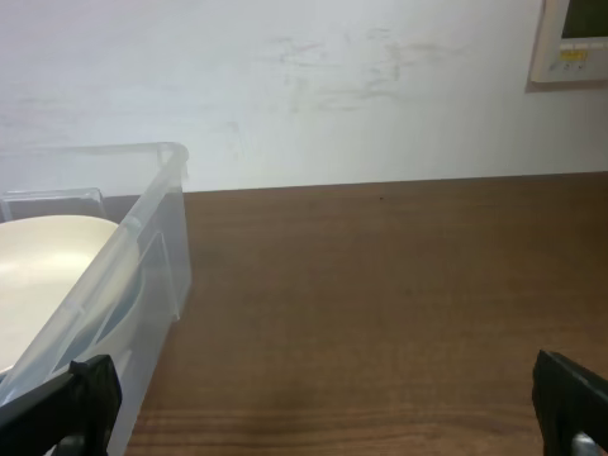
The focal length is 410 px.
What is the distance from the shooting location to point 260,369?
31.8cm

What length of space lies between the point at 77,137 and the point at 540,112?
0.66 metres

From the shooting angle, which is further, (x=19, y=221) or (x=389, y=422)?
(x=19, y=221)

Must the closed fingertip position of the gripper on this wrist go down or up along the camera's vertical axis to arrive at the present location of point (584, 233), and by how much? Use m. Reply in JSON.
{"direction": "up", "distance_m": 0.028}

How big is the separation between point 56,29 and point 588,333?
66.8 cm

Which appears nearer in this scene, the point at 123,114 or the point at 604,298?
the point at 604,298

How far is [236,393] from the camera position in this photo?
300mm

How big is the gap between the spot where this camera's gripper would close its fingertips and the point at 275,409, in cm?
21.2

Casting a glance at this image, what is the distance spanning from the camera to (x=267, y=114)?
1.892 ft

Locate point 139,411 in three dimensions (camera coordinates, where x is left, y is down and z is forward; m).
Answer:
(0.115, 0.129, 0.291)

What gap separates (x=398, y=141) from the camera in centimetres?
59.5

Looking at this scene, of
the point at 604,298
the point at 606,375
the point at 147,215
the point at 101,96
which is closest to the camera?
the point at 147,215

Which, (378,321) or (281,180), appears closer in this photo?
(378,321)

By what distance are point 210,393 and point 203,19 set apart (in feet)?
1.46

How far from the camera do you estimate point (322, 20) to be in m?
0.52

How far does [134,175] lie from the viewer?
40.0 cm

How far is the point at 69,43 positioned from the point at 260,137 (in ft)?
0.88

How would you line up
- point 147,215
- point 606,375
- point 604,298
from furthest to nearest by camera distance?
point 604,298 > point 606,375 > point 147,215

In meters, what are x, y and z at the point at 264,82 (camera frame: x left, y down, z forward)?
(0.054, -0.196, 0.557)

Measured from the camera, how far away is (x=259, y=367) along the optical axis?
12.57 inches

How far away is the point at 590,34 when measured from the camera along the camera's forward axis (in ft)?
1.67

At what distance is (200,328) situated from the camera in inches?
14.27

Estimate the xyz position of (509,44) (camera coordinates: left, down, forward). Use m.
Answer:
(-0.269, -0.239, 0.525)

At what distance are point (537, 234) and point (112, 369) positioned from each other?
1.607 feet

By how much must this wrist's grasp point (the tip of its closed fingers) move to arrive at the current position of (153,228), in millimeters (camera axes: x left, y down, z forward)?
(106, -34, 191)

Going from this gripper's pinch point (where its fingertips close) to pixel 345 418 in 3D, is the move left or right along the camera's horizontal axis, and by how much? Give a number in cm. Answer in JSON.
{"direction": "right", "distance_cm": 2.5}

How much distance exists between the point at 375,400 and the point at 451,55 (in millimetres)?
452
